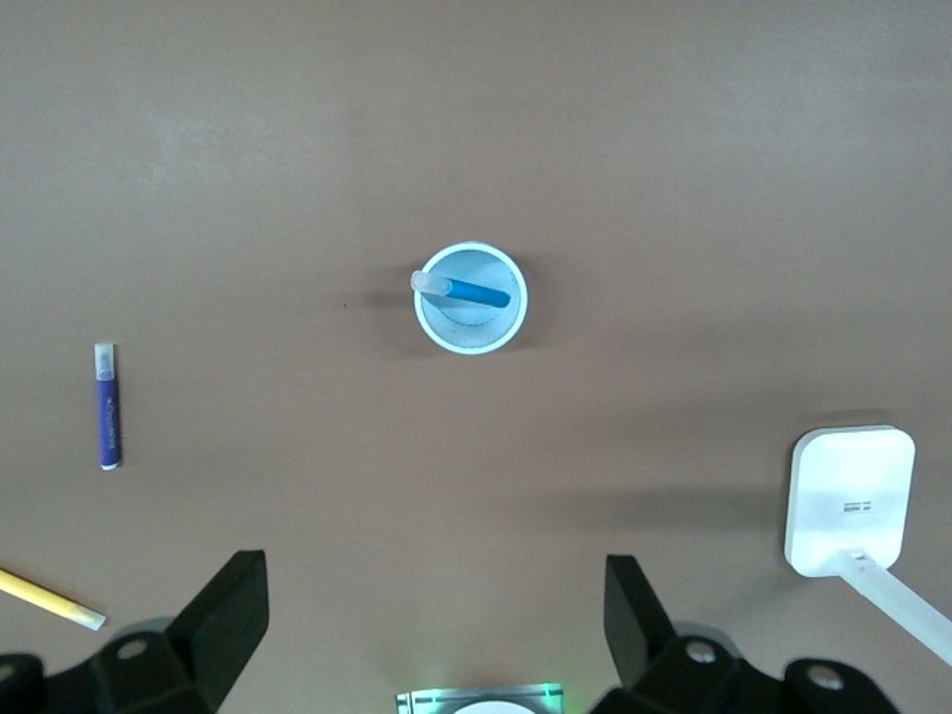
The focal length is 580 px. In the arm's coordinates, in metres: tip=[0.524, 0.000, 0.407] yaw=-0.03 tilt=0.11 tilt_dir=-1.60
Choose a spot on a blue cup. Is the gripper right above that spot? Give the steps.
Blue cup: at (470, 330)
Where the gripper would land: (462, 345)
Error right in the image ≈ 0.007 m
Error up in the image ≈ 0.002 m
Image right, in the arm's axes = (cos(yaw), sin(yaw)) = (cos(-0.03), sin(-0.03)) = (1.000, -0.030)
Image up, in the arm's axes = (-sin(yaw), cos(yaw)) = (0.030, 1.000)
Move = error right × image right + error up × image up = 0.007 × (1.000, -0.030) + 0.002 × (0.030, 1.000) = (0.007, 0.002) m
Target = tip + move = (0.524, 0.000) + (0.007, 0.002) = (0.531, 0.002) m
Length of the move = √(0.007² + 0.002²) = 0.007 m
Lined up (within 0.02 m)? 0.007 < 0.02, so yes
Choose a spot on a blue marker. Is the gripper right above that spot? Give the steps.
Blue marker: at (478, 290)
Where the gripper would land: (462, 345)
Error right in the image ≈ 0.014 m
Error up in the image ≈ 0.041 m
Image right, in the arm's axes = (cos(yaw), sin(yaw)) = (cos(-0.03), sin(-0.03)) = (1.000, -0.030)
Image up, in the arm's axes = (-sin(yaw), cos(yaw)) = (0.030, 1.000)
Move = error right × image right + error up × image up = 0.014 × (1.000, -0.030) + 0.041 × (0.030, 1.000) = (0.015, 0.041) m
Target = tip + move = (0.524, 0.000) + (0.015, 0.041) = (0.539, 0.041) m
Length of the move = √(0.015² + 0.041²) = 0.044 m
Lined up (within 0.02 m)? 0.044 ≥ 0.02, so no
